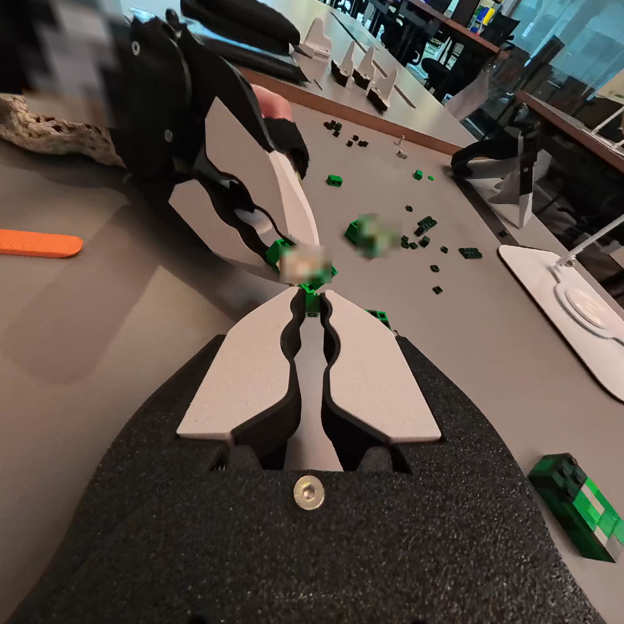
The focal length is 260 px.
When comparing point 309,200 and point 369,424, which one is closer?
point 369,424

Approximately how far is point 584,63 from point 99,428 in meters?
5.42

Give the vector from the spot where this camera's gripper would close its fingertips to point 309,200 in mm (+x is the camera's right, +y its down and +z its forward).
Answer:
(-3, -113, 144)

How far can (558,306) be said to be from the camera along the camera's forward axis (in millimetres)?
329

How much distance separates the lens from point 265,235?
0.23 metres

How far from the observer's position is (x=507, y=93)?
3.99 meters

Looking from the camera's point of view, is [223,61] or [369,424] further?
[223,61]

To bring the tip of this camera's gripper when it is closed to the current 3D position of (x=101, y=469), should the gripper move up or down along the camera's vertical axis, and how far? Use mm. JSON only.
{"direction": "down", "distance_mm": 44}

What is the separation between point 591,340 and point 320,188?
36.7cm

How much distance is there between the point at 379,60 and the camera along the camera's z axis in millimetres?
809

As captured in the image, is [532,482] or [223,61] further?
[532,482]

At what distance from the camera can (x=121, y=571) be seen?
4.0 cm

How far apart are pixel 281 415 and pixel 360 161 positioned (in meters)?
0.41

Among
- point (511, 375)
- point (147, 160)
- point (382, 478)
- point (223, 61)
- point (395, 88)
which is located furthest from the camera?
point (395, 88)

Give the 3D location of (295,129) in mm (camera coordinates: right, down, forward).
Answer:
(-10, -111, 159)

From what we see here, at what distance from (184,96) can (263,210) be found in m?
0.07

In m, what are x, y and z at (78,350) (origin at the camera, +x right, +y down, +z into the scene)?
(-0.123, 0.020, 0.138)

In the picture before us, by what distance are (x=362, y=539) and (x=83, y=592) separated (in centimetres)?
4.2

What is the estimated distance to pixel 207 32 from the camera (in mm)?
373

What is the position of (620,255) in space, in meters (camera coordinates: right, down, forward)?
(3.207, -0.589, 2.718)

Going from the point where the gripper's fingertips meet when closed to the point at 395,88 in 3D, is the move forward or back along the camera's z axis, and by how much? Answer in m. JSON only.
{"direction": "forward", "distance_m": 0.525}

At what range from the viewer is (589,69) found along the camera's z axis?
3088mm

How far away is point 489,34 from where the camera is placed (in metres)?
2.67

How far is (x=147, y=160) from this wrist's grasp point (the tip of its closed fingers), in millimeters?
127

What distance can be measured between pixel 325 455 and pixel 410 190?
1.257 feet

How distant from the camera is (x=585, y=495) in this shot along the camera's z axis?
17.0 cm

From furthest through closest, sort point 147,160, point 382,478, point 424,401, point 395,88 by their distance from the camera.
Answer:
point 395,88 > point 147,160 > point 424,401 > point 382,478
